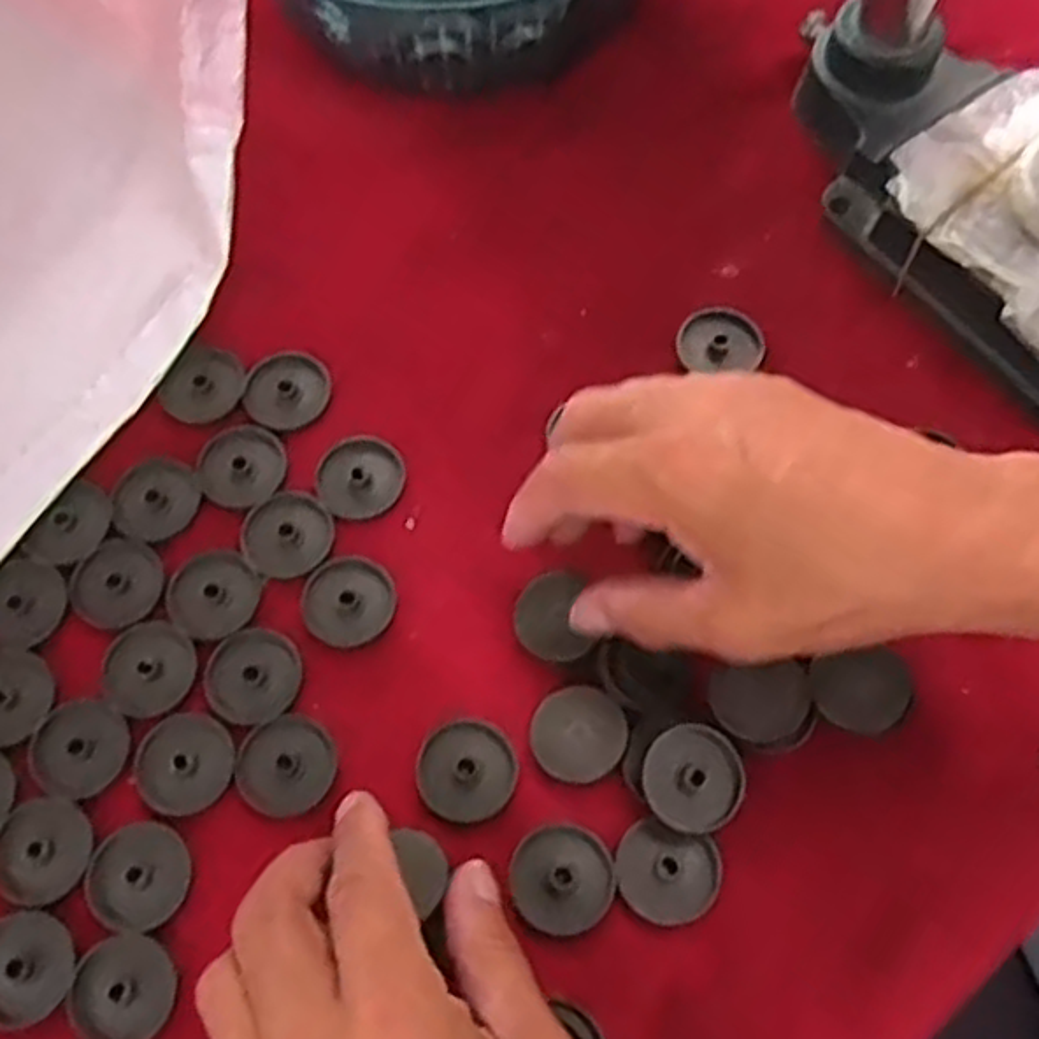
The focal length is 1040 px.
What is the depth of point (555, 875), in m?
0.331
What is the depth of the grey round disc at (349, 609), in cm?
37.2
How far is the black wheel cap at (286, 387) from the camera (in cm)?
40.5
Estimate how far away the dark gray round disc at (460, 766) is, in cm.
34.6
